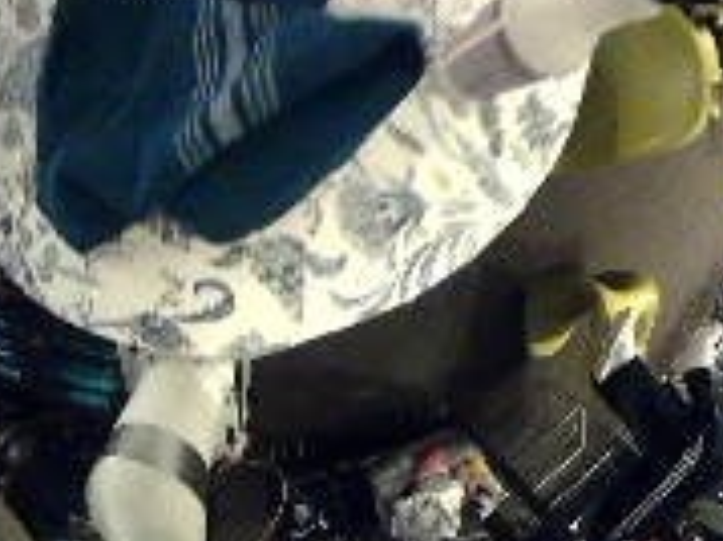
By my estimate, pixel <446, 514> is 1047 millimeters from the camera.
From the camera's viewpoint, the farther of pixel <611, 240> and pixel <345, 70> is pixel <611, 240>.
Measured from the camera, pixel <696, 171> is 1740 millimeters away.
Pixel <438, 139> has a depth from the camera of 288 millimeters.
Depth comparison of pixel <357, 167> and pixel <688, 131>: the farther is pixel <688, 131>.
